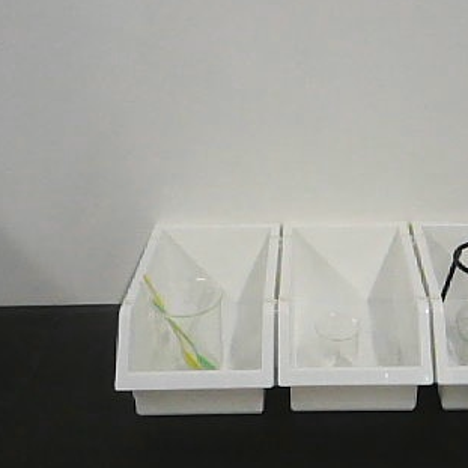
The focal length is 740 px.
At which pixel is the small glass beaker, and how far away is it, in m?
(337, 334), 0.879 m
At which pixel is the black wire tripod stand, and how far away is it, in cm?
(456, 264), 91.8 cm
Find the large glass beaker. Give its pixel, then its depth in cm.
(182, 312), 92.8 cm
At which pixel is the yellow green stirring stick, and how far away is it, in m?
(194, 360), 0.830 m
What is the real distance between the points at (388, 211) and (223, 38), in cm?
28.5
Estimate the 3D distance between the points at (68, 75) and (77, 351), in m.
0.318
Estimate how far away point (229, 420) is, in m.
0.763
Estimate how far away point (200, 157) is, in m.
0.873
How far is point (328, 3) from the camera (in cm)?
80.7
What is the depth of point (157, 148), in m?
0.867
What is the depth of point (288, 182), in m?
0.897
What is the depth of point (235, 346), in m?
0.868
